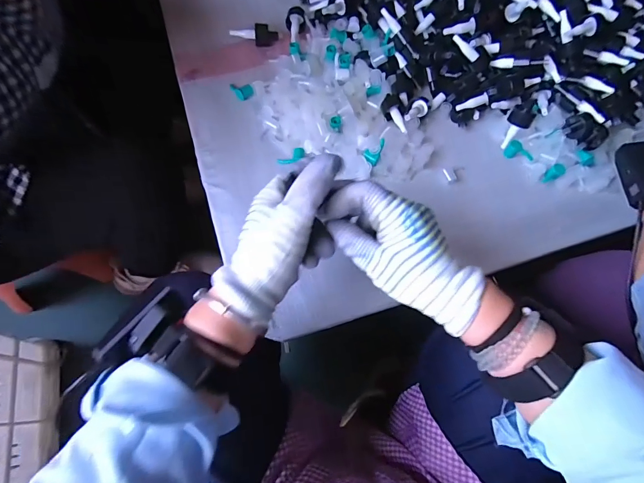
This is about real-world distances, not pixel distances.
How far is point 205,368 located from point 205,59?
46.6cm

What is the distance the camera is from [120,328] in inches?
10.62

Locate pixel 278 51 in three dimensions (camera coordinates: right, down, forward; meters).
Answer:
(-0.064, -0.284, 0.537)

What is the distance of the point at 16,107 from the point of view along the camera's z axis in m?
0.378

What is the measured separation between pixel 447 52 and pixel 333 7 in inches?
7.08

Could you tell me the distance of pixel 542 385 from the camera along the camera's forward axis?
256mm

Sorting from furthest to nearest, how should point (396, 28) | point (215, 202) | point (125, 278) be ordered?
point (125, 278), point (396, 28), point (215, 202)

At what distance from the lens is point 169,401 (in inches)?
9.40

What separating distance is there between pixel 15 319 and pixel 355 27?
95.2 cm

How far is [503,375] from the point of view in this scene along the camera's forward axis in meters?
0.271

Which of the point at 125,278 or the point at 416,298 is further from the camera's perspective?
the point at 125,278

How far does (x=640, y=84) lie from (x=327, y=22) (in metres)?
0.472

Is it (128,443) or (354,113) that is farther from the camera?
(354,113)

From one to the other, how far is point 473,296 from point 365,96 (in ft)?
1.135

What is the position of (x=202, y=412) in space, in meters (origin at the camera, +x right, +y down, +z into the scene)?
(-0.083, 0.119, 0.250)

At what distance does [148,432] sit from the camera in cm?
23.2

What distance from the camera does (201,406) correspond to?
25.0 centimetres

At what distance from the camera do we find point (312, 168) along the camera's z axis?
279 millimetres

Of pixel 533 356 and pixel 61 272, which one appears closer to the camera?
pixel 533 356

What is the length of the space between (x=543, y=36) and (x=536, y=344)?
0.463 meters

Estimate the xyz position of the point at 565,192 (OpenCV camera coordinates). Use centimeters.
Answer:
(32.7, -6.6, 48.2)

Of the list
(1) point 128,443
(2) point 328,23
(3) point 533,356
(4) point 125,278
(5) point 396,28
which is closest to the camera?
(1) point 128,443

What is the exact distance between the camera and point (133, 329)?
267 millimetres
